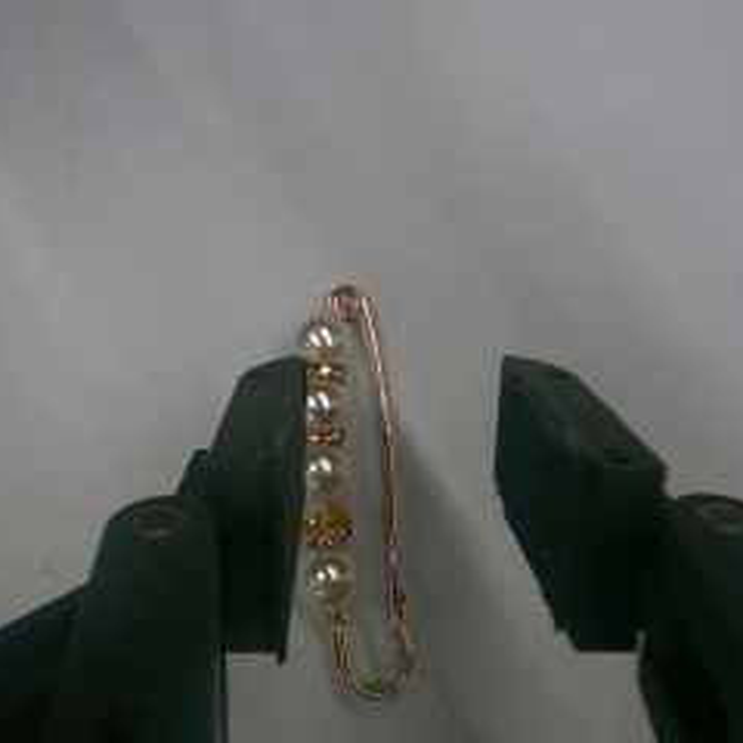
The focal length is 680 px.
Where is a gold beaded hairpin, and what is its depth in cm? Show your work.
Location: (323, 335)
Endpoints: (328, 297), (367, 697)
Size in the image = sqrt((367 - 328)^2 + (697 - 297)^2) = 402 px
Real size: about 7.7 cm
Depth = focal length * real size / size in the image = 680 * 7.7 / 402 = 13.0 cm
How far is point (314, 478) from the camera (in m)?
0.127
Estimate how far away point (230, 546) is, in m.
0.072
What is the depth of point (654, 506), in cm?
7.1
